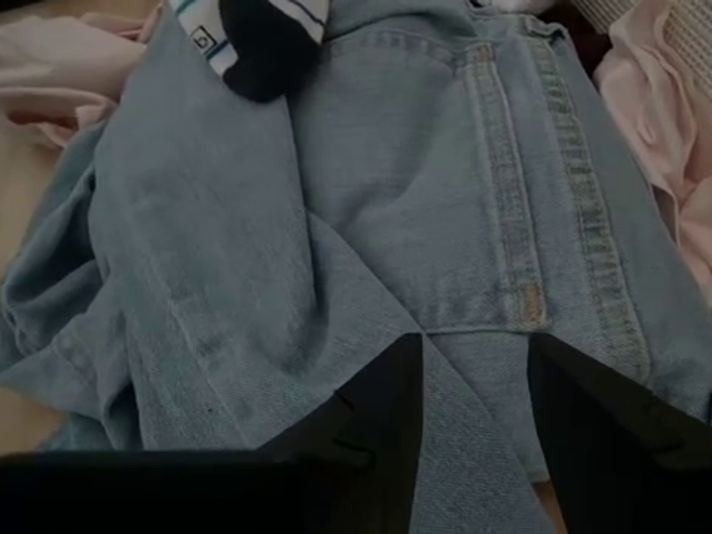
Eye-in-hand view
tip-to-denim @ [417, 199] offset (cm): 1 left, 2 up, 9 forward
